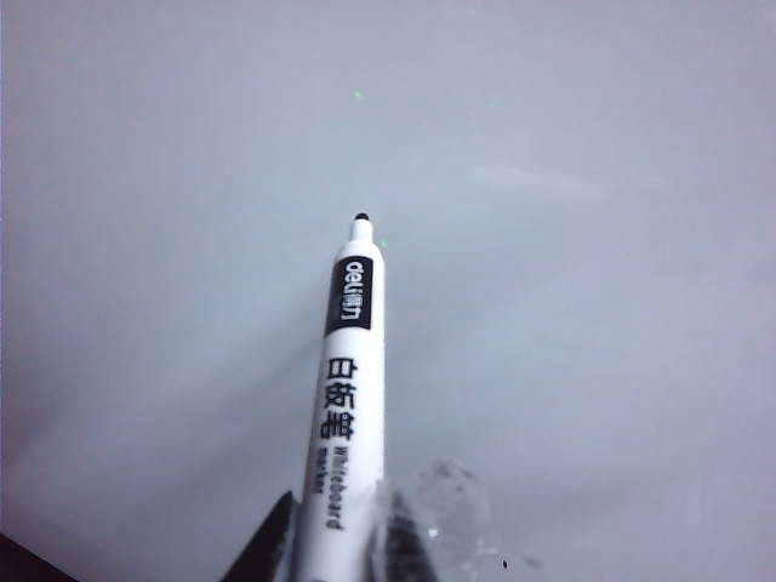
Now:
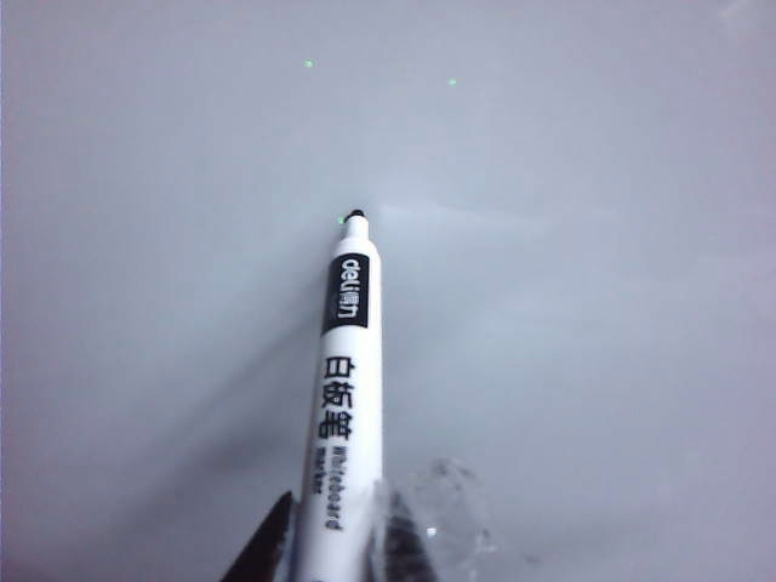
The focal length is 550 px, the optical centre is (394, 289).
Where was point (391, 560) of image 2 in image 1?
on the gripper
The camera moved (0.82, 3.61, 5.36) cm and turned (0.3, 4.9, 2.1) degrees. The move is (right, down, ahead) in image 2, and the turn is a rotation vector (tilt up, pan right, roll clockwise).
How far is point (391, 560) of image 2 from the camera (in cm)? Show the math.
Same point in image 1: it moves with the camera, so can't triangulate
Estimated depth ~ 8.2 cm
